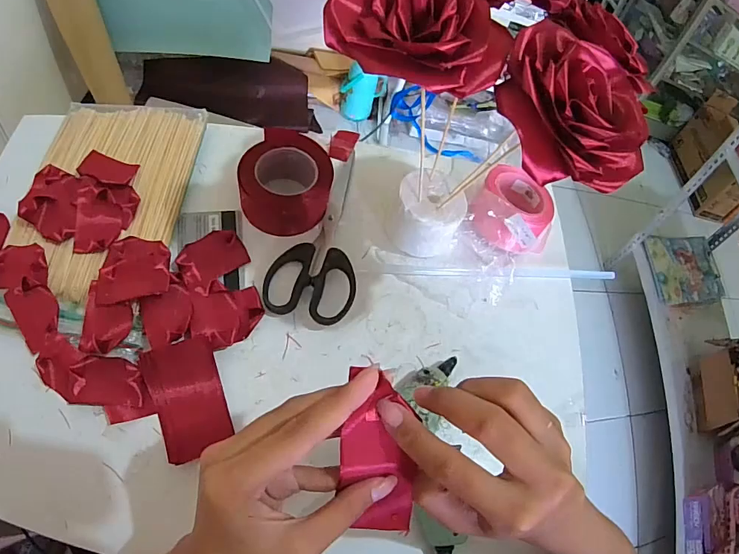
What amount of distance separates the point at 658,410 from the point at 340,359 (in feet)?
4.090

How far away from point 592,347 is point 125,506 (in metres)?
1.285

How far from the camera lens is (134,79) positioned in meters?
1.345

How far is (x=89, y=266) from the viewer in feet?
1.023

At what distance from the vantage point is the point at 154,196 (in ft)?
1.165

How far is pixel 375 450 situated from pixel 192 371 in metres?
0.169

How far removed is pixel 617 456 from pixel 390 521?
3.978 feet

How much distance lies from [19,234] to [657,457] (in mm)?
1512

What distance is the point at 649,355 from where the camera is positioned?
1.202m

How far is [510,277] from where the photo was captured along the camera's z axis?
407mm

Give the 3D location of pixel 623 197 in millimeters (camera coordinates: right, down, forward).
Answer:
(1073, -318, 1687)

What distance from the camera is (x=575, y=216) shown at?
1.419 metres

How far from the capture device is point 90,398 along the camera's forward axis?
284 mm

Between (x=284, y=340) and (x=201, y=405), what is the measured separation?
8.1 cm

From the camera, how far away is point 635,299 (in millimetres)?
1284

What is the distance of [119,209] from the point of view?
0.332 metres

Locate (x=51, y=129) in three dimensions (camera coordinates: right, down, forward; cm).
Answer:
(-32.8, -15.7, 37.9)

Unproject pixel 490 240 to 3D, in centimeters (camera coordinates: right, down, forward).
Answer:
(11.5, -3.4, 42.4)
